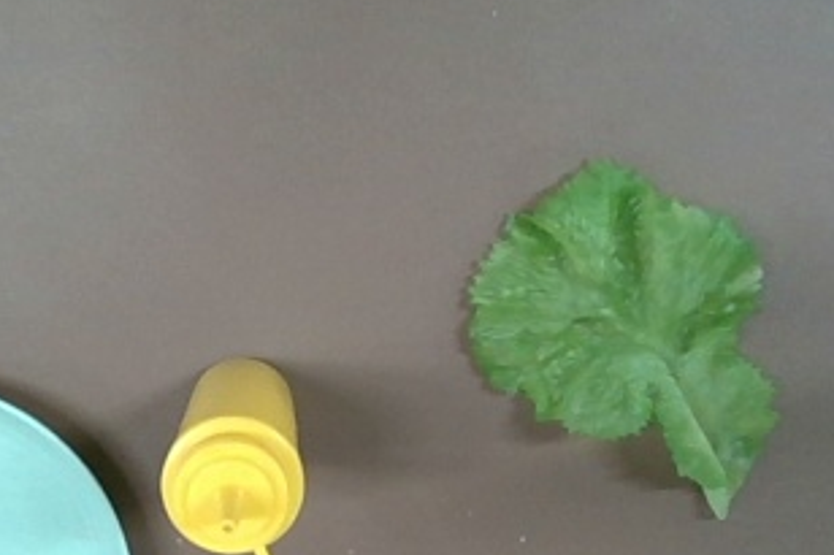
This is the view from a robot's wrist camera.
Tell me how far into the scene the yellow squeeze bottle sits, measured from the camera.
~33.6 cm.

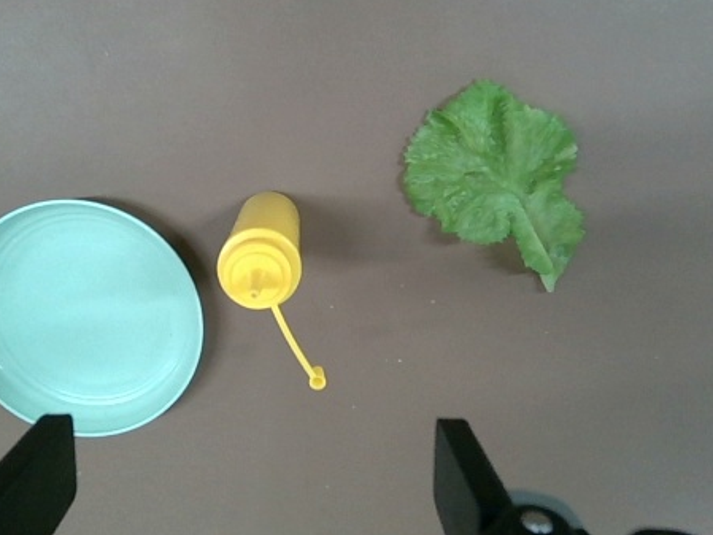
Tell me how far into the scene the leaf sits, measured from the camera.
~45.8 cm.

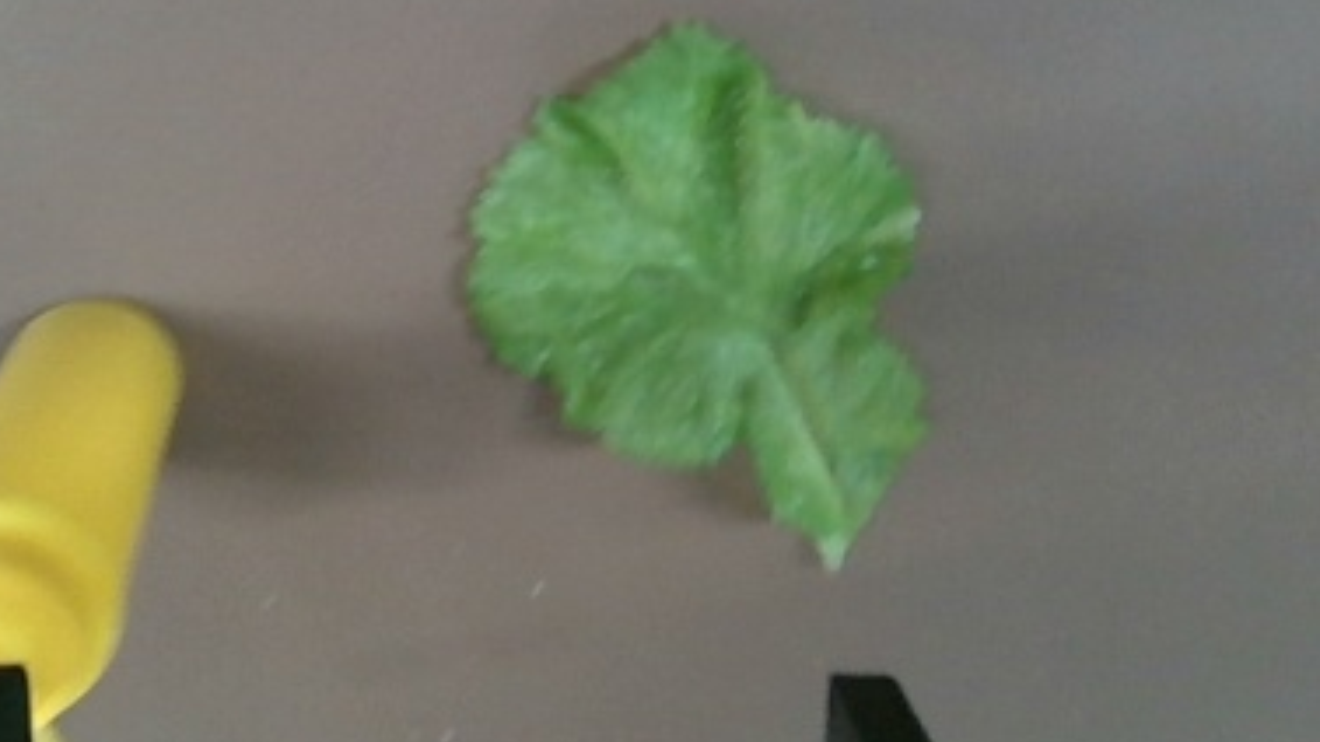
Tell me how far into the scene the yellow squeeze bottle sits, measured from the camera.
~24.1 cm.

